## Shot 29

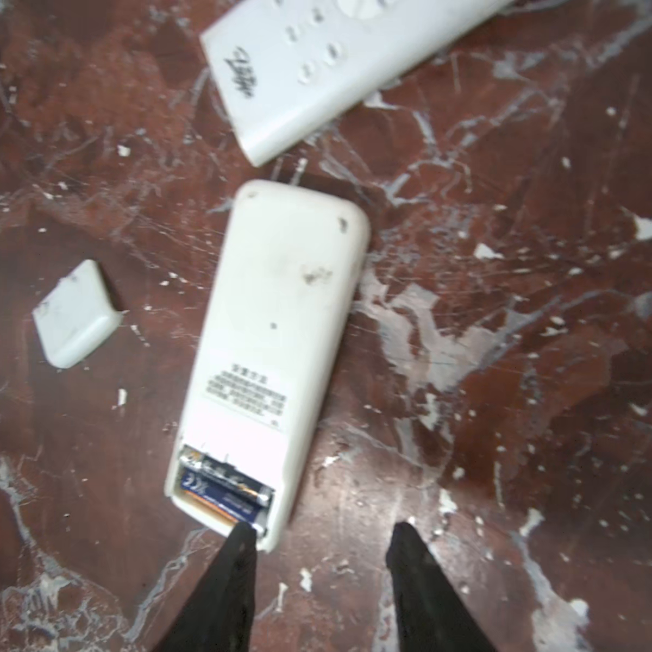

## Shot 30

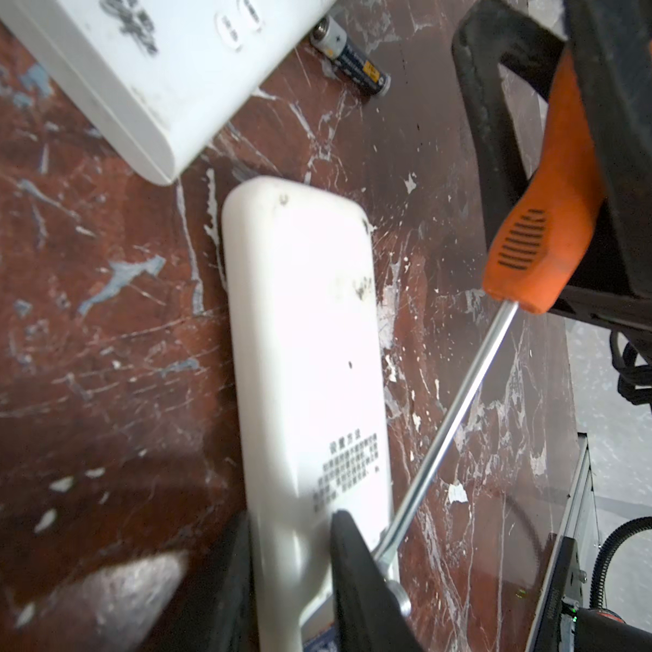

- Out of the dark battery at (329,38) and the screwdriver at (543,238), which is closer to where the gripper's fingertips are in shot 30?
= screwdriver
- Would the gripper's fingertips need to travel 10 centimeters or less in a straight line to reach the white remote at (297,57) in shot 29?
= No
